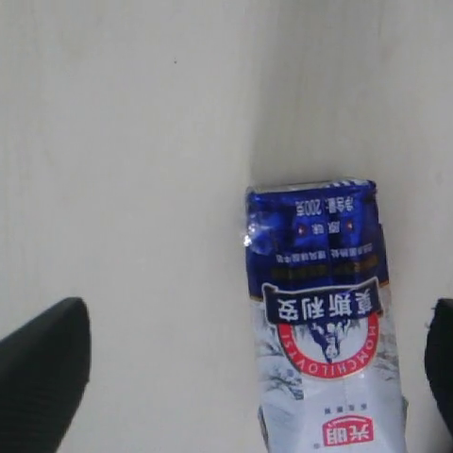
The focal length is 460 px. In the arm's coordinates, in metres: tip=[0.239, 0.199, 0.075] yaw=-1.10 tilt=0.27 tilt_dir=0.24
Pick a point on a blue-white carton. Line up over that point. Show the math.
Blue-white carton: pixel (321, 302)
Where the gripper would land: (252, 280)
Gap right in the image ≈ 0.023 m
Gap up in the image ≈ -0.005 m
Image right, in the arm's axes = (cos(yaw), sin(yaw)) = (cos(-1.10), sin(-1.10)) = (0.454, -0.891)
Image up, in the arm's axes = (-sin(yaw), cos(yaw)) = (0.891, 0.454)
Move = gap right × image right + gap up × image up = 0.023 × (0.454, -0.891) + (-0.005) × (0.891, 0.454) = (0.006, -0.023) m
New position = tip + move = (0.239, 0.199) + (0.006, -0.023) = (0.245, 0.176) m
Distance to move = √(0.006² + (-0.023)²) = 0.024 m
Lined up to begin with (within 0.02 m)? 0.024 ≥ 0.02, so no
